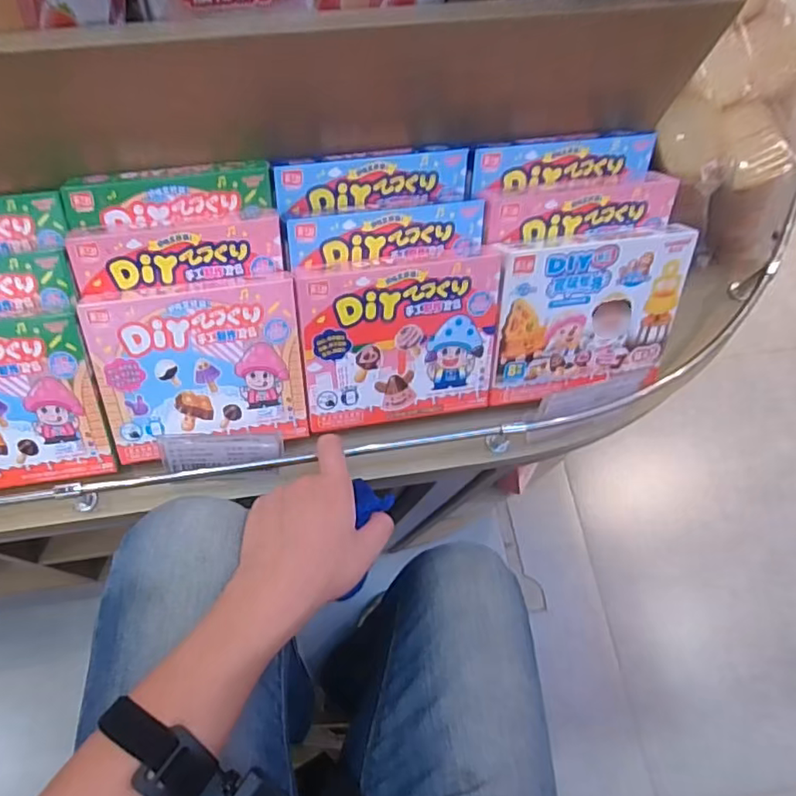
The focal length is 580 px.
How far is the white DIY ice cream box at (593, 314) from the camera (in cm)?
47.3
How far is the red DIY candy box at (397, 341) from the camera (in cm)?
46.0
